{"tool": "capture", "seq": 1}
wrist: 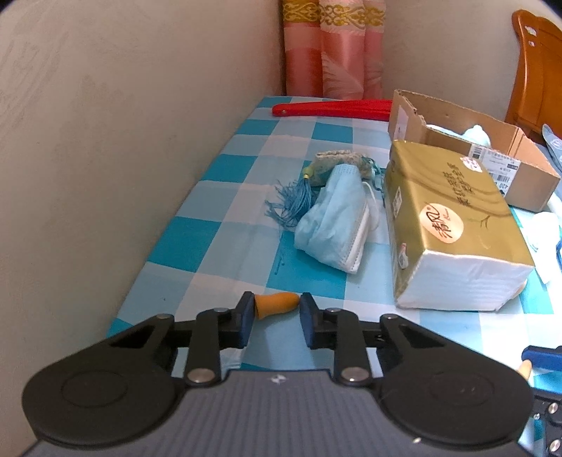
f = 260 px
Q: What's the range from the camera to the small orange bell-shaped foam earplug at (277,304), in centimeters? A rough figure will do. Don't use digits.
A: sixteen centimetres
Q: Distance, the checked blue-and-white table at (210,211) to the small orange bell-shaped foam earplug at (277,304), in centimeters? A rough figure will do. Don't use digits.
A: twelve centimetres
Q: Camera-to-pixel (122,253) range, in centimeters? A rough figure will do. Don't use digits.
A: eighteen centimetres
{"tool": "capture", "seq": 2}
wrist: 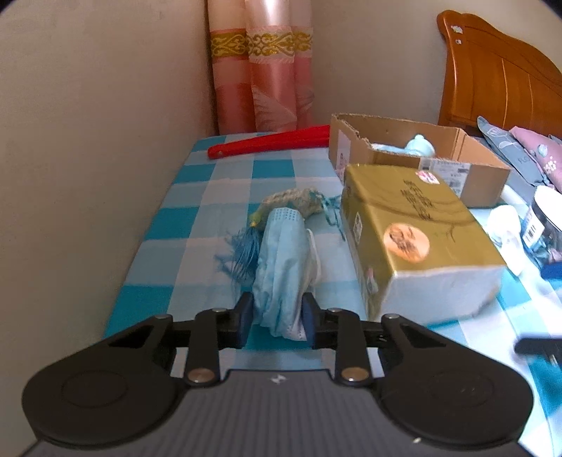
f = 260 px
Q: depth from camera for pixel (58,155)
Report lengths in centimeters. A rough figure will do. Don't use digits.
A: twelve centimetres
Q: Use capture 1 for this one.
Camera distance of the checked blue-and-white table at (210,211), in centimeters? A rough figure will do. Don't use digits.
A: twenty-four centimetres
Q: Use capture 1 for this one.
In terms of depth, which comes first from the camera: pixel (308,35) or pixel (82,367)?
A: pixel (82,367)
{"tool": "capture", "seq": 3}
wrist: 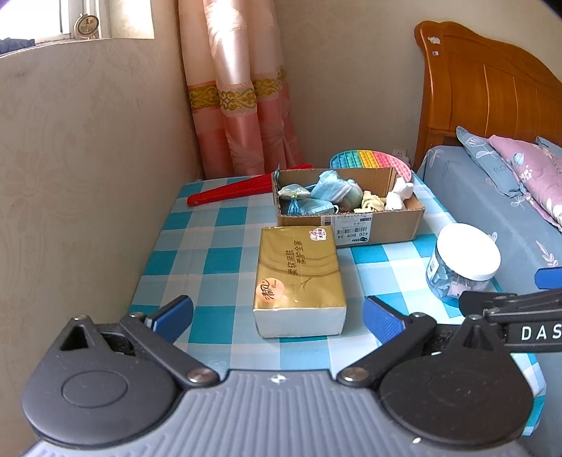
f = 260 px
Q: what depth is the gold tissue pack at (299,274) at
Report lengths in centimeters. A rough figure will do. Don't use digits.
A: twenty-eight centimetres
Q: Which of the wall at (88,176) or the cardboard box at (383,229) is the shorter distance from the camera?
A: the wall
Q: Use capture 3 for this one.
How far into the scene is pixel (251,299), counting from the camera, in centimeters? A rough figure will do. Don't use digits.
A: thirty-three centimetres
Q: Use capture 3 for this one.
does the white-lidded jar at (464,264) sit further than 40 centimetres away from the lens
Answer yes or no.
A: no
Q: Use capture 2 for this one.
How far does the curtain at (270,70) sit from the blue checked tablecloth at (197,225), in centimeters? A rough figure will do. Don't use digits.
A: thirty-six centimetres
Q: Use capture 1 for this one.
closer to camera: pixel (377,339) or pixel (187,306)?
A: pixel (377,339)
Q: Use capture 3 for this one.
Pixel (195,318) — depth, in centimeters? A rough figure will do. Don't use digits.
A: thirty-one centimetres
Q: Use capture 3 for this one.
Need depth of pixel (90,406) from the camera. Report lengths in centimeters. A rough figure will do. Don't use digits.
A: four centimetres
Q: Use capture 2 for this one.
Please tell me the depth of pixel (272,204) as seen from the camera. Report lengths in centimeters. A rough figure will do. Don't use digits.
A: twenty-one centimetres
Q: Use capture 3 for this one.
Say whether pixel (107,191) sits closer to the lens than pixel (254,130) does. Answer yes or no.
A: yes
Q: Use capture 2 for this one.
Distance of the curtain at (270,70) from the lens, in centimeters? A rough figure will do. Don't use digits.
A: forty-four centimetres
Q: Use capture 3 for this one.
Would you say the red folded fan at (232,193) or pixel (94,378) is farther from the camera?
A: the red folded fan at (232,193)
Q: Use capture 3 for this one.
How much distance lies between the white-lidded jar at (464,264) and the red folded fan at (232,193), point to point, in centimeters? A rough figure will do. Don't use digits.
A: forty-three centimetres
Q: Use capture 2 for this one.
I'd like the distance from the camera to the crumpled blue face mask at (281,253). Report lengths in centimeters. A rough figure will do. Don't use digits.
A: fifteen centimetres
